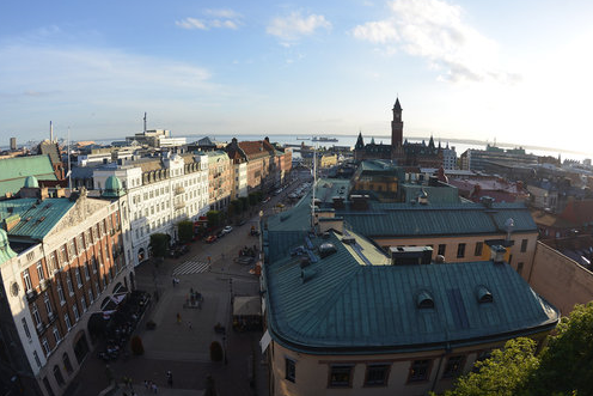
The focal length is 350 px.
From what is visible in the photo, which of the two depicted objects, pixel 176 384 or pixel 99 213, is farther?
pixel 99 213

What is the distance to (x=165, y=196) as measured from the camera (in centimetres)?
7130

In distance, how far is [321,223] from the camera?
34012mm

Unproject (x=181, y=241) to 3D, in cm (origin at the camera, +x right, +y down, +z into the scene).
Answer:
(-2439, 909, 7384)

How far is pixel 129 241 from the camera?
5480cm

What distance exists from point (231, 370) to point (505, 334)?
26.0 m

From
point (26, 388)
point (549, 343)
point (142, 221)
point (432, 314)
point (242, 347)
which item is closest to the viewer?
point (549, 343)

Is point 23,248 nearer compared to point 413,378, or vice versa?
point 413,378

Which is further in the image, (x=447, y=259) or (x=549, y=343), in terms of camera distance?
(x=447, y=259)

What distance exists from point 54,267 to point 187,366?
1694 centimetres

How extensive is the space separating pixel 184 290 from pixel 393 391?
38.7m

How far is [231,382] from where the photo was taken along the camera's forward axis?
116 ft

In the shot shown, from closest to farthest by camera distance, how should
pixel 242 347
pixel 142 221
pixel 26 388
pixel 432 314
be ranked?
pixel 432 314 → pixel 26 388 → pixel 242 347 → pixel 142 221

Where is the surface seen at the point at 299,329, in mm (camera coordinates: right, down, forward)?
(162, 8261, 22385)

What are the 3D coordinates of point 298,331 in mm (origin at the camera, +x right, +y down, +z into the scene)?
(86, 8364, 22261)

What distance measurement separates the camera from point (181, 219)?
253 ft

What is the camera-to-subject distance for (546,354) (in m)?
18.8

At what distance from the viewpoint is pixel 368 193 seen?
6229cm

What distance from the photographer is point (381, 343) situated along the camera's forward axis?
22.0m

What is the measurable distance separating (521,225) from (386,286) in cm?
2930

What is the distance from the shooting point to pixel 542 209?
76743 millimetres

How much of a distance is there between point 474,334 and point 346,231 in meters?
14.6

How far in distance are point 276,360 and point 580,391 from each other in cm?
1612
